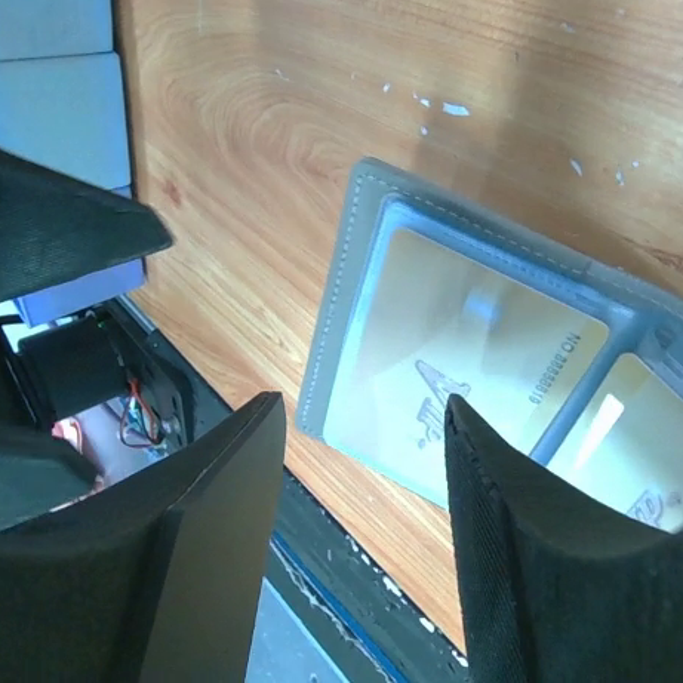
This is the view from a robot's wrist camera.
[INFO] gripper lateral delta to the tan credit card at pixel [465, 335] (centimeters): right 2.6
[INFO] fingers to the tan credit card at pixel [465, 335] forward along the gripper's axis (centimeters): 1.8
